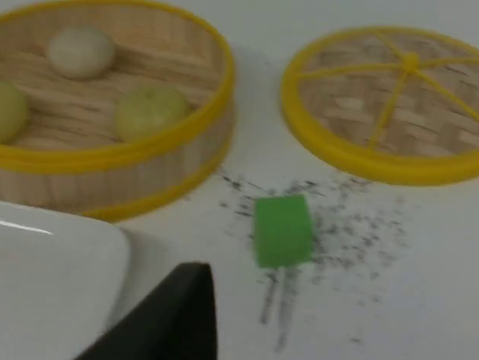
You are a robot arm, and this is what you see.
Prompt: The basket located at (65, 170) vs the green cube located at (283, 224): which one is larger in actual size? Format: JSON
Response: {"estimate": "basket"}

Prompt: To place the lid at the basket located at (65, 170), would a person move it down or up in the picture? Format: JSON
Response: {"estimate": "down"}

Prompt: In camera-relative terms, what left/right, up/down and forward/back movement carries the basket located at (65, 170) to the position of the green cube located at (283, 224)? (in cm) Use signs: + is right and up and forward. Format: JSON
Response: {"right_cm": 14.1, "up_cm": -3.5, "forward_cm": 0.2}

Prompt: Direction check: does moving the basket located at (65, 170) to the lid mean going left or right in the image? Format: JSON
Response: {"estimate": "right"}

